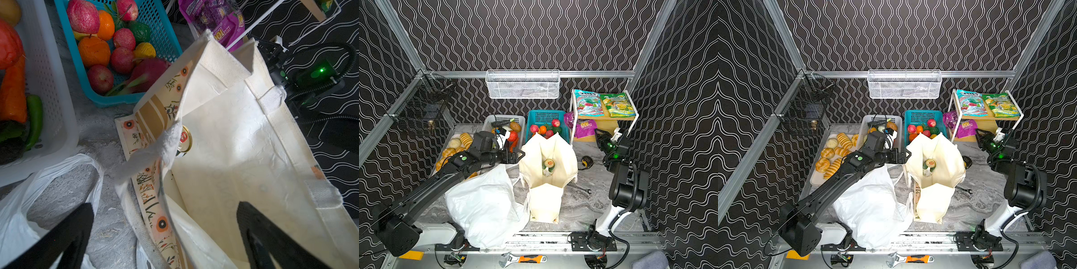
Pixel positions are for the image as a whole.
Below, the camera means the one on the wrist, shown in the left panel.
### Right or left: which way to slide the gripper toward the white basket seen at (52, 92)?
left

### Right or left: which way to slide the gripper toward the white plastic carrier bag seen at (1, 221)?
left

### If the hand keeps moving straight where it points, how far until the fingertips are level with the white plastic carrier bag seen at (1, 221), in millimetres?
approx. 39 mm

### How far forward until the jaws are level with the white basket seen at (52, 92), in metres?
approx. 0.172 m

